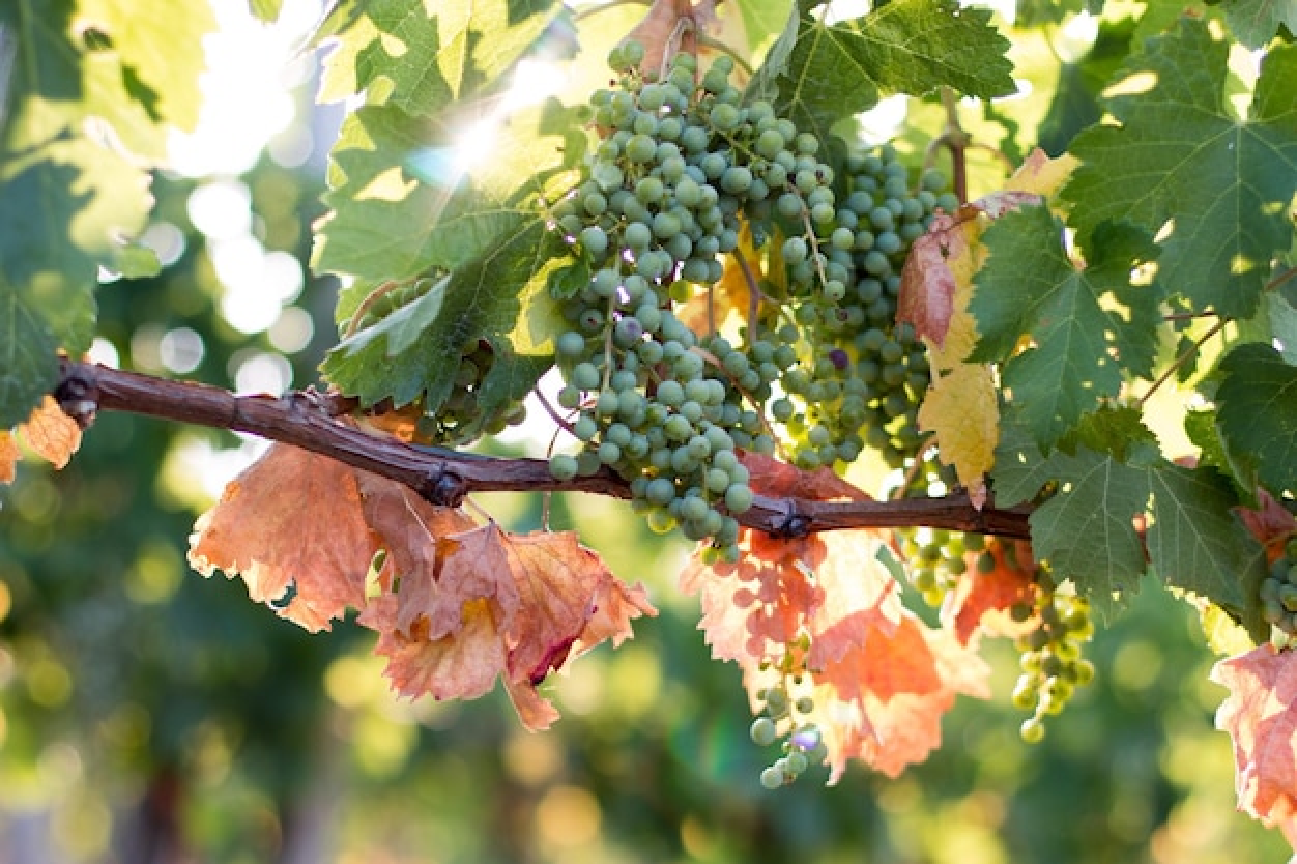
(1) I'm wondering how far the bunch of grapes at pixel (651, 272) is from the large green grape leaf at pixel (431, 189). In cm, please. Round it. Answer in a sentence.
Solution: The distance separating the large green grape leaf at pixel (431, 189) and the bunch of grapes at pixel (651, 272) is roughly 8 centimeters.
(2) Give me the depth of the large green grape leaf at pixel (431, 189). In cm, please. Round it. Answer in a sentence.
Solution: Measured from the camera, the large green grape leaf at pixel (431, 189) is 81 centimeters away.
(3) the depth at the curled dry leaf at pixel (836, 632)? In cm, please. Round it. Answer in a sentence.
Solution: The z-distance from the camera to the curled dry leaf at pixel (836, 632) is 93 centimeters.
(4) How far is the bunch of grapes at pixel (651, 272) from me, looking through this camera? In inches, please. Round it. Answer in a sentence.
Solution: Looking through the camera, the bunch of grapes at pixel (651, 272) is about 33 inches away.
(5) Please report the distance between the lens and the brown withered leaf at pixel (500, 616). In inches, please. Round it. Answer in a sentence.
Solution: The brown withered leaf at pixel (500, 616) sits 34 inches from the camera.
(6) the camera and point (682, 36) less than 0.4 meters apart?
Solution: Nope.
